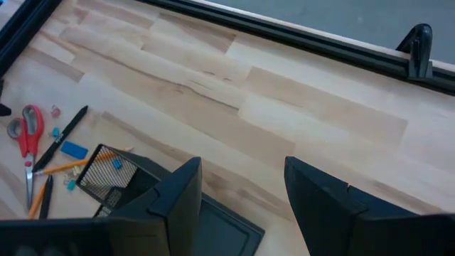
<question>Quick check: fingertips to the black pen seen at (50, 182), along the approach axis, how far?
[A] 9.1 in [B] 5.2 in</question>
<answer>[A]</answer>
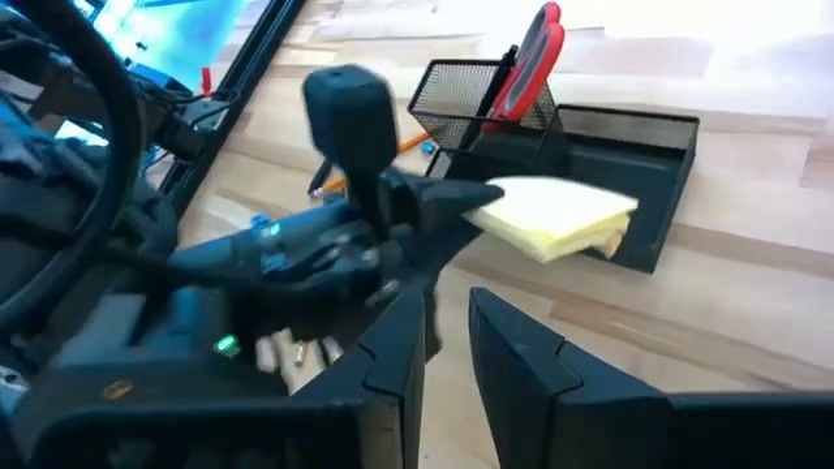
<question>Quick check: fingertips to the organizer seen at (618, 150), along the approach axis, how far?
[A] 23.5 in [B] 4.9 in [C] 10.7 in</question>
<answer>[C]</answer>
